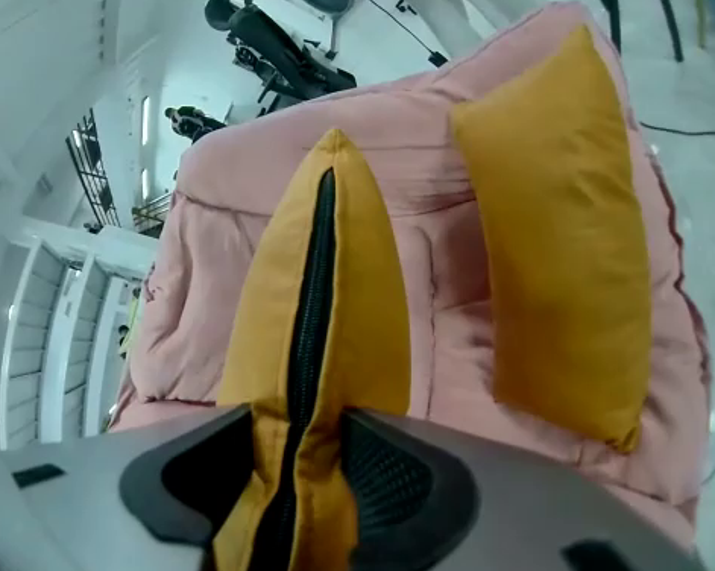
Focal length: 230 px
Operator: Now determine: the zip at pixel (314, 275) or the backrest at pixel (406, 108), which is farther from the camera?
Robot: backrest
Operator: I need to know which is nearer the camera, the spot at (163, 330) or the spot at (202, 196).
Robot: spot at (163, 330)
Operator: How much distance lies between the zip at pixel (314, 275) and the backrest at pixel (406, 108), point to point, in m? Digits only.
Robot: 0.305
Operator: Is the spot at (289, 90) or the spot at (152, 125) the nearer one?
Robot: spot at (289, 90)
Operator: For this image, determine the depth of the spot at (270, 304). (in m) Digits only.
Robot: 0.095
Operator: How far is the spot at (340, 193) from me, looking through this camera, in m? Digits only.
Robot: 0.104
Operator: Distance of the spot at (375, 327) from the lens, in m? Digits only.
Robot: 0.105
